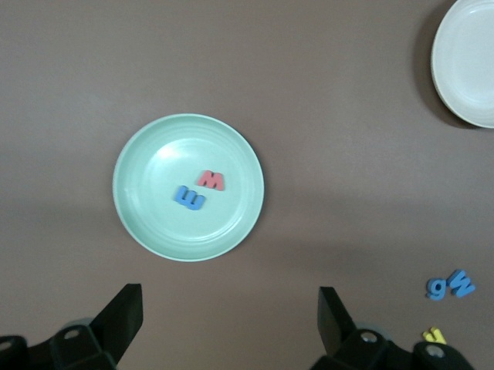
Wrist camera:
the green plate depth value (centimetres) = 41.5
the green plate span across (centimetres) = 19.9
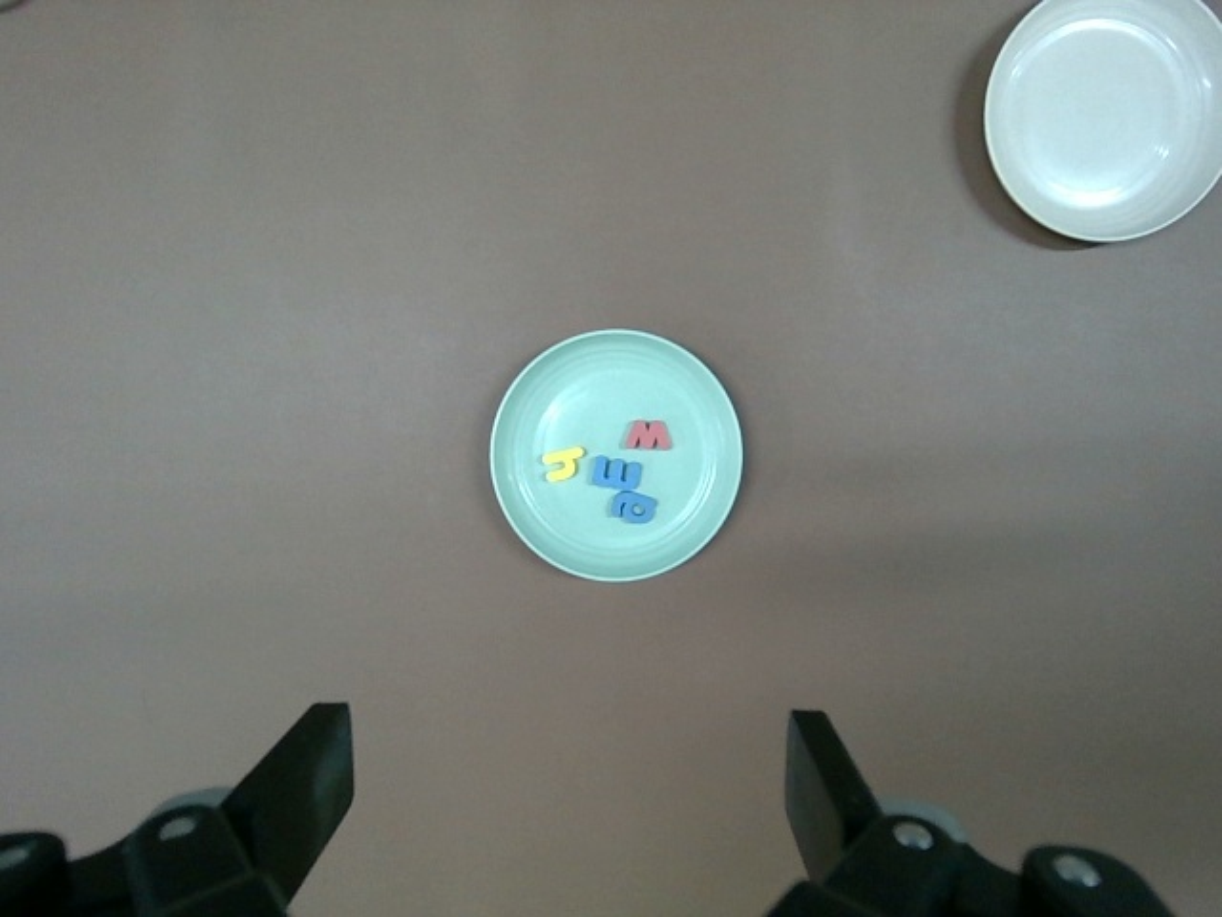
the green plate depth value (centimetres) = 60.2
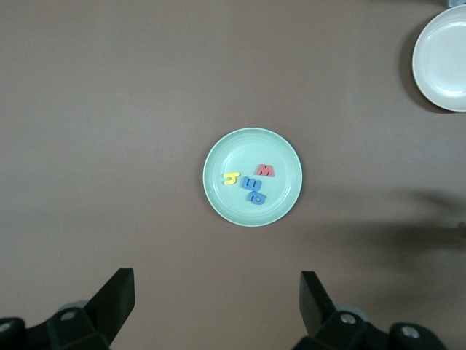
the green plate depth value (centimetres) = 58.6
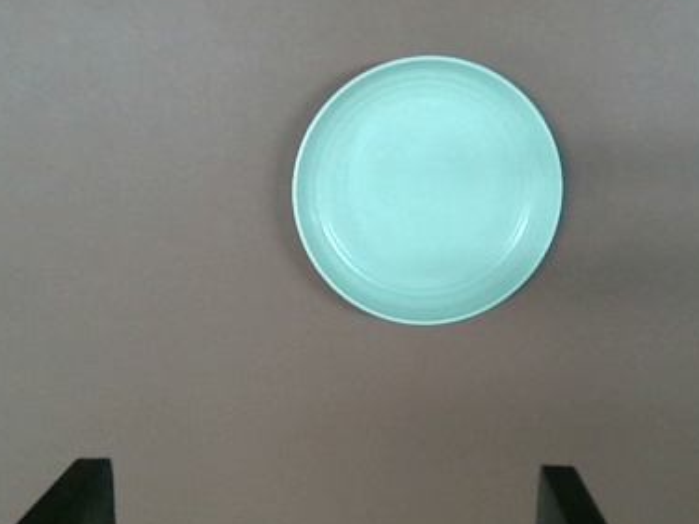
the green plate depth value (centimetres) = 55.1
